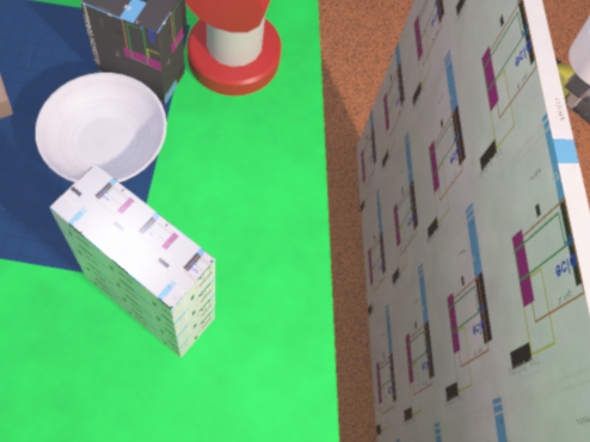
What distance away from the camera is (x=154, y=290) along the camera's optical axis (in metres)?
0.61

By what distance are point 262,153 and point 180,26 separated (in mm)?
192

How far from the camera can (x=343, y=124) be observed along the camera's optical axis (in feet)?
5.52

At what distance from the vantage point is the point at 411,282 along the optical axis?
1183 mm

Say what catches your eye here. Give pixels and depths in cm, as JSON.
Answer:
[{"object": "bowl", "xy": [100, 127], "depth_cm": 90.0}, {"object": "box", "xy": [136, 31], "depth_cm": 79.6}]

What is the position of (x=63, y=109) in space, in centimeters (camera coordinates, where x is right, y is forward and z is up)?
(-29.8, 88.4, 14.4)

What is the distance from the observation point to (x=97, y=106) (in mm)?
905

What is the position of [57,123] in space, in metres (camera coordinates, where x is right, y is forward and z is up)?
(-0.304, 0.879, 0.124)

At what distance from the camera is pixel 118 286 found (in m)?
0.71

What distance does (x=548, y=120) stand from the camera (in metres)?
0.70

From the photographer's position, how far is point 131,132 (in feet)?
2.96

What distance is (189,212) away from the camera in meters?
0.87
